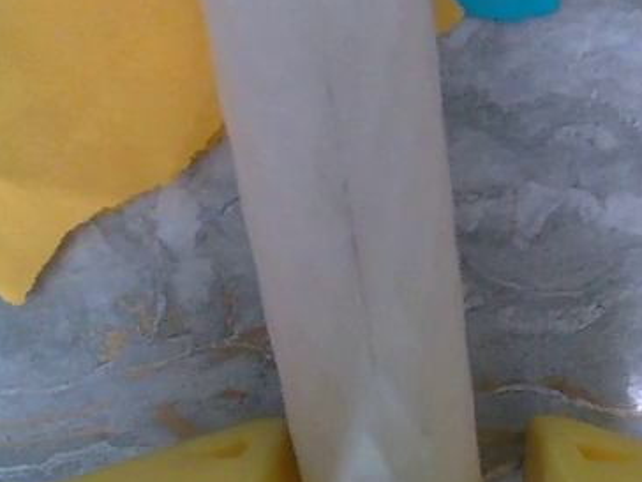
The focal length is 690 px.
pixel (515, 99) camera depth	81mm
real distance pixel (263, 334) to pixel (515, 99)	44mm
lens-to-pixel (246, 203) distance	70mm
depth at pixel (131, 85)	84mm
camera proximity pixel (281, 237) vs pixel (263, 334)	pixel (281, 237)
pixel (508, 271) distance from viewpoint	87mm
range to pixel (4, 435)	100mm
